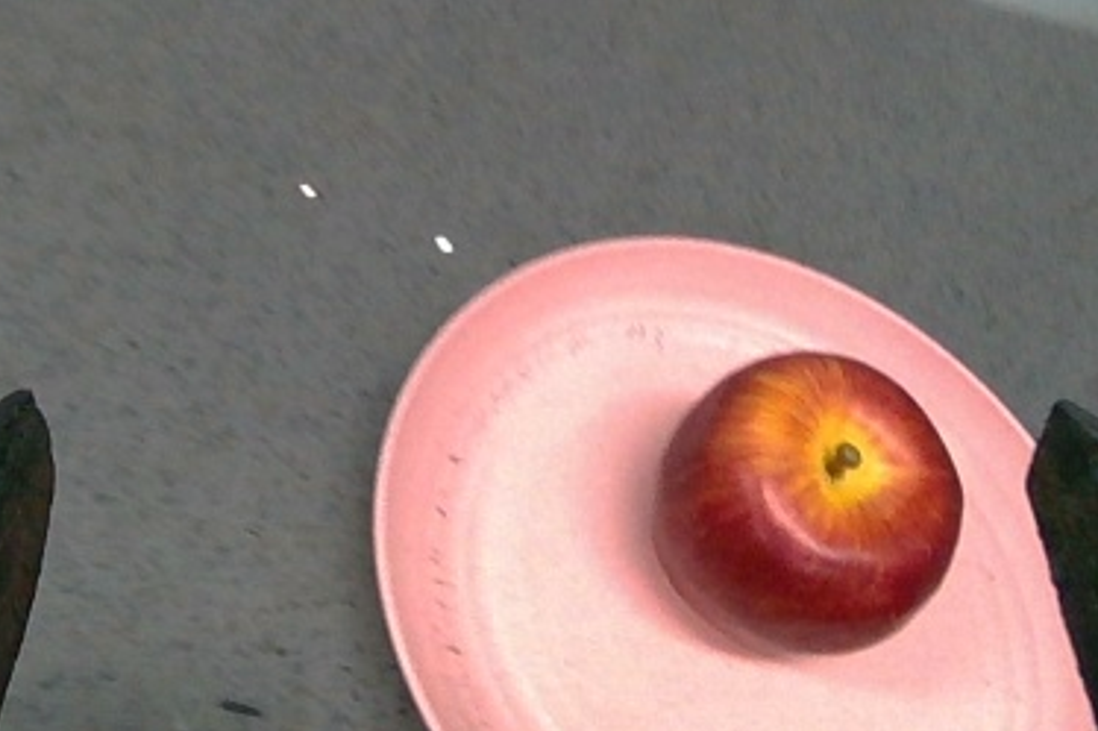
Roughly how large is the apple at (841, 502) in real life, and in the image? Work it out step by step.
Real size ≈ 7.7 cm
Edge pixels: (659, 502), (961, 502)
Size in pixels = 961 - 659 = 302 px
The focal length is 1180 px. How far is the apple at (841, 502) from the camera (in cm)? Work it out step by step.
Depth = focal length × real size / size in pixels = 1180 × 7.7 / 302 = 30.1 cm
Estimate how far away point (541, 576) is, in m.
0.340
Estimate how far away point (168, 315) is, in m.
0.383
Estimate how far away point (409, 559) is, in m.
0.326
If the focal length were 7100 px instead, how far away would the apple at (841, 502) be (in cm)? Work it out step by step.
Depth = focal length × real size / size in pixels = 7100 × 7.7 / 302 = 181.0 cm
